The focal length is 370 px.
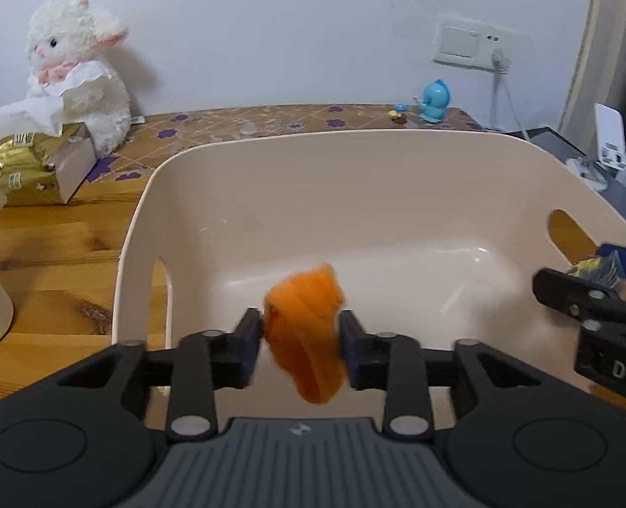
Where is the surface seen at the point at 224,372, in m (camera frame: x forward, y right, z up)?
(0.100, -0.025, -0.034)

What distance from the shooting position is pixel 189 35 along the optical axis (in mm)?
459

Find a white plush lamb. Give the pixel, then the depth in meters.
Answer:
[72,32], 0.329 meters

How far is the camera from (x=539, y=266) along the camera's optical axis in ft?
0.892

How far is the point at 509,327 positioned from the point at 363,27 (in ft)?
1.583

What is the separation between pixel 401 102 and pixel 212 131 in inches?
13.23

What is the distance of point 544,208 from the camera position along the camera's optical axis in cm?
26.1

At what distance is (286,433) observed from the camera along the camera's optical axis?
6.1 centimetres

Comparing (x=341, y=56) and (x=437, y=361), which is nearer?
(x=437, y=361)

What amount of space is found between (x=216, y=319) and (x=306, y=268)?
0.273 feet

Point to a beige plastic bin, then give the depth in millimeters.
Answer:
(350, 143), 243 millimeters

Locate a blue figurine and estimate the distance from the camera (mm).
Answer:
(435, 100), 531 mm

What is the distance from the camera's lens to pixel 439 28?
51.8 cm

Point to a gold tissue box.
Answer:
(36, 168)

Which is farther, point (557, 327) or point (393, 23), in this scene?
point (393, 23)

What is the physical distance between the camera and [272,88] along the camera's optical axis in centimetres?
55.0

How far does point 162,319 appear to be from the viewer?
0.261 metres

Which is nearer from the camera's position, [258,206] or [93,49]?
[258,206]

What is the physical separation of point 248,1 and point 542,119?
66.7cm

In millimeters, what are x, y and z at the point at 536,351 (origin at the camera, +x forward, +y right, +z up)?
(249, 175, -79)

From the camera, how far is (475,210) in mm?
306
